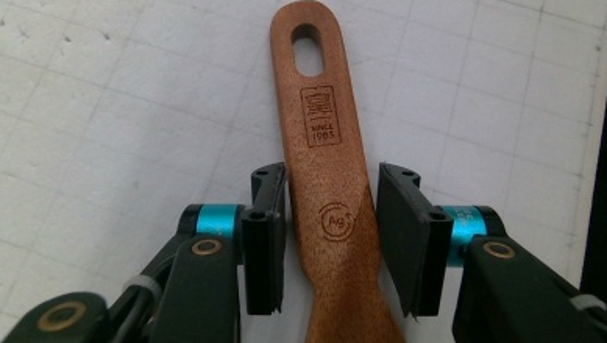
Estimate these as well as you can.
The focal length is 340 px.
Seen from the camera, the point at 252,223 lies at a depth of 6.8cm.
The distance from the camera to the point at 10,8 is 12.5cm.
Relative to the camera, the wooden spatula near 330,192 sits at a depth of 9.7cm.
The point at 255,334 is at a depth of 10.3cm.
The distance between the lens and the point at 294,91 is 11.1cm.
